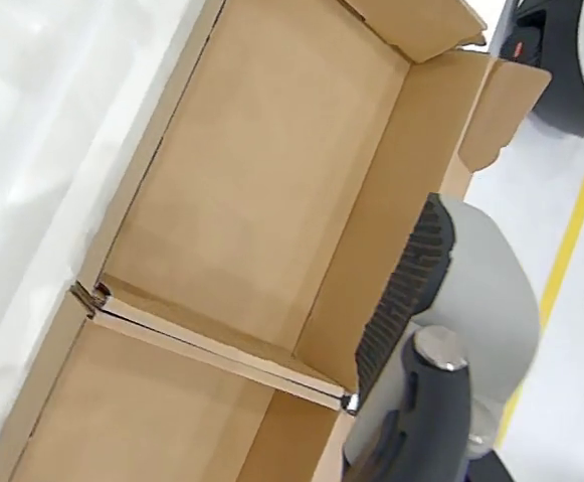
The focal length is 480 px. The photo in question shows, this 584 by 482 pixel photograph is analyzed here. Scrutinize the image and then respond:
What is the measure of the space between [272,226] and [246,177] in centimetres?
4.7

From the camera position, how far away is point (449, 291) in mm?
97

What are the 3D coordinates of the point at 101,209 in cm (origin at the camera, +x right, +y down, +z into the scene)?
(-13.2, -2.0, 31.2)

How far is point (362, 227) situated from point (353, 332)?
91 mm

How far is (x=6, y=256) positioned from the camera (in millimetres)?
280

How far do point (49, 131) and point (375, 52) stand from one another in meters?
0.29

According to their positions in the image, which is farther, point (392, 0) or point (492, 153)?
point (492, 153)

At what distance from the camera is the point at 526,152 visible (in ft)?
5.82

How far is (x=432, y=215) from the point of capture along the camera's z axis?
113mm

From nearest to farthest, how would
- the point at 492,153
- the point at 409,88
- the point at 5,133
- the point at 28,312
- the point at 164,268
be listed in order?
the point at 5,133
the point at 28,312
the point at 164,268
the point at 409,88
the point at 492,153

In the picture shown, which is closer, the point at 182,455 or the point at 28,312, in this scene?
the point at 28,312

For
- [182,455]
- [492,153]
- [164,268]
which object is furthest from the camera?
[492,153]

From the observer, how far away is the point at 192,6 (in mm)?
332

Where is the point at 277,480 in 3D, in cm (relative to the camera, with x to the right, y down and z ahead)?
(-1.4, 18.8, 39.0)

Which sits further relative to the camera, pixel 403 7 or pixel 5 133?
pixel 403 7

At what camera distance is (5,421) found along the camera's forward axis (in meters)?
0.29

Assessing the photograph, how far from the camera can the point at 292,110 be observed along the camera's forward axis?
0.39 metres

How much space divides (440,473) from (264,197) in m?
0.33

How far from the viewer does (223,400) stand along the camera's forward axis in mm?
393

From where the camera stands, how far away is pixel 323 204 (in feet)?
1.40

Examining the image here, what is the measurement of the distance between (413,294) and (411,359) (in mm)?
17

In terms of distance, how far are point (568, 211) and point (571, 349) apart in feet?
1.79

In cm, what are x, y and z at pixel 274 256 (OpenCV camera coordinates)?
(-1.8, 1.3, 40.2)
